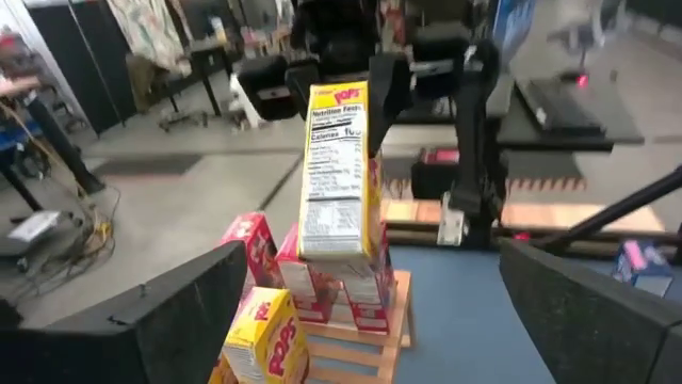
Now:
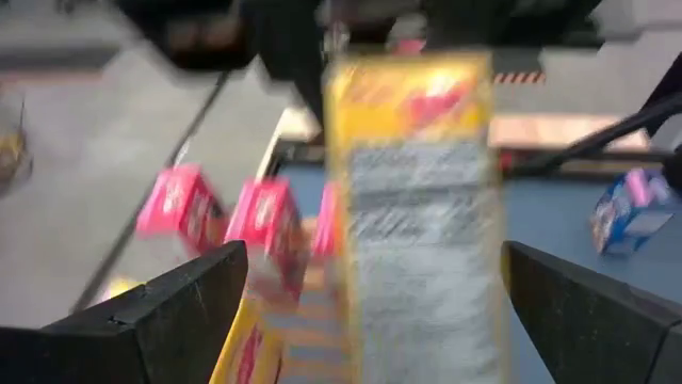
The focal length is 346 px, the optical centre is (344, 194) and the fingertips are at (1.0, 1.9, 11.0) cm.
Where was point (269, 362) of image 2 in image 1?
[297, 351]
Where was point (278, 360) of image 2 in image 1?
[306, 357]
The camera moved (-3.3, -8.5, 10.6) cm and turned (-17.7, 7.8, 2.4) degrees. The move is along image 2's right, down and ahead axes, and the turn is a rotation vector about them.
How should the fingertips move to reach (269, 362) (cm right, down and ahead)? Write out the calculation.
Same point in image 1: (297, 351)
Lens distortion: small
Corrected for the turn = (297, 351) rotated by (17.7, -7.8, -2.4) degrees = (258, 240)
Parallax in y = 240 − 362 = -122 px
Pixels from centre = 240 − 194 = 46 px
Depth = (focal length × move down − pixels from centre × move ahead) / parallax = (346 × (-8.5) − 46 × 10.6) / (-122) = (-2941 − 487.6) / (-122) = -3428.6 / (-122) = 28.1 cm
Right of the camera = (x − centre x) × depth / focal length = (269 − 344) × 28.1 / 346 = -6.1 cm
Down from the camera = (y − centre y) × depth / focal length = (362 − 194) × 28.1 / 346 = 13.6 cm
From the fingertips = (right, down, depth) − fingertips = (-6.1, 13.6, 28.1) − (1.0, 1.9, 11.0) = (-7.1, 11.7, 17.1) cm
Between the fingers? no
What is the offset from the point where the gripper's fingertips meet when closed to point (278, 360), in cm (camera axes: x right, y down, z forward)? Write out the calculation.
Same point in image 1: (306, 357)
Lens distortion: small
Corrected for the turn = (306, 357) rotated by (17.7, -7.8, -2.4) degrees = (267, 244)
Parallax in y = 244 − 360 = -116 px
Pixels from centre = 244 − 194 = 50 px
Depth = (focal length × move down − pixels from centre × move ahead) / parallax = (346 × (-8.5) − 50 × 10.6) / (-116) = (-2941 − 530) / (-116) = -3471 / (-116) = 29.9 cm
Right of the camera = (x − centre x) × depth / focal length = (278 − 344) × 29.9 / 346 = -5.7 cm
Down from the camera = (y − centre y) × depth / focal length = (360 − 194) × 29.9 / 346 = 14.3 cm
From the fingertips = (right, down, depth) − fingertips = (-5.7, 14.3, 29.9) − (1.0, 1.9, 11.0) = (-6.7, 12.4, 18.9) cm
Between the fingers? no
